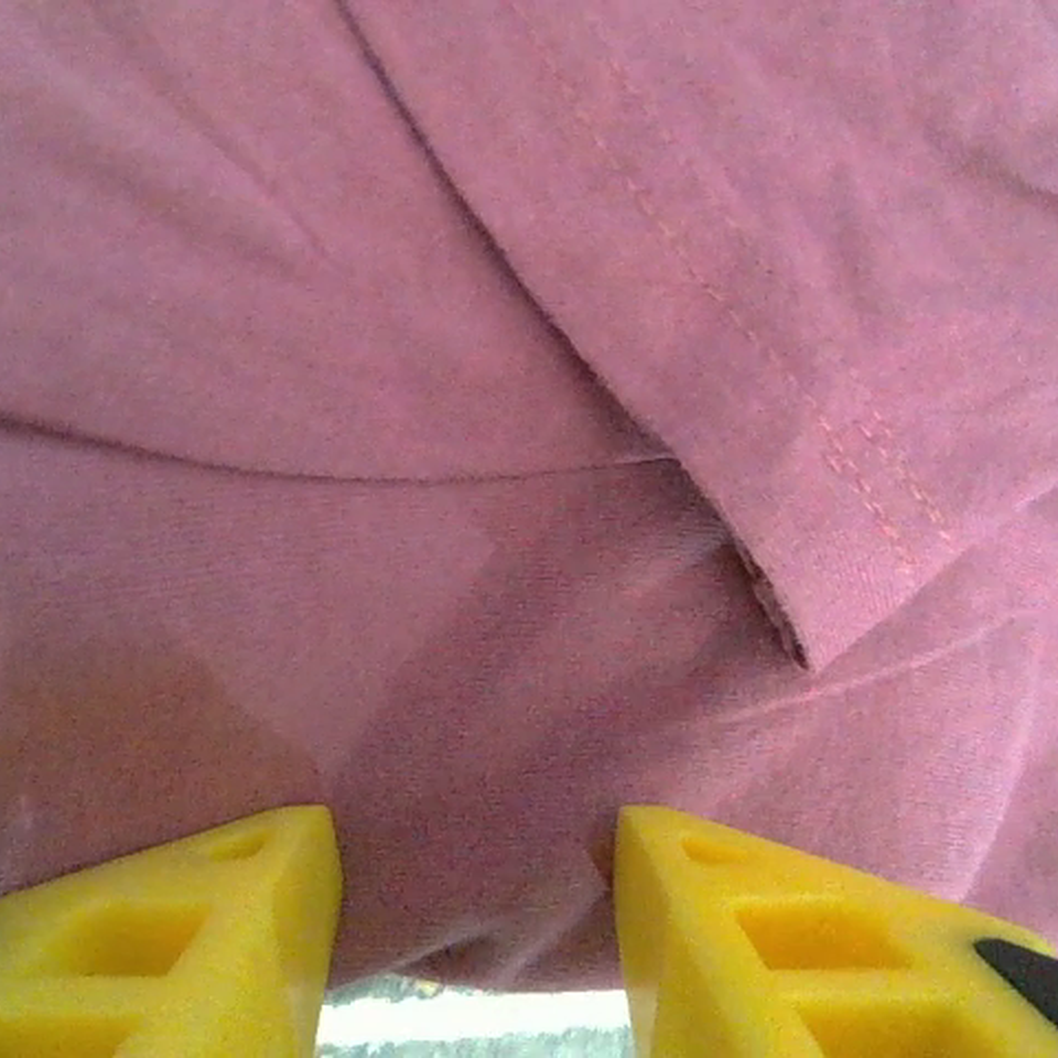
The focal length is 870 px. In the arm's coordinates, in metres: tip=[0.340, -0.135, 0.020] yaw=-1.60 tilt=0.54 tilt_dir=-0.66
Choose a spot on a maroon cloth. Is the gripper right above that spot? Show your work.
Maroon cloth: pixel (474, 424)
Going straight down, the gripper lands at: (470, 855)
Gap right in the image ≈ 0.002 m
Gap up in the image ≈ 0.047 m
Image right, in the arm's axes = (cos(yaw), sin(yaw)) = (cos(-1.60), sin(-1.60)) = (-0.029, -1.000)
Image up, in the arm's axes = (-sin(yaw), cos(yaw)) = (1.000, -0.029)
Move = gap right × image right + gap up × image up = 0.002 × (-0.029, -1.000) + 0.047 × (1.000, -0.029) = (0.047, -0.003) m
Target = tip + move = (0.340, -0.135) + (0.047, -0.003) = (0.387, -0.138) m
Length of the move = √(0.047² + (-0.003)²) = 0.047 m
Lined up (within 0.02 m)? 0.047 ≥ 0.02, so no
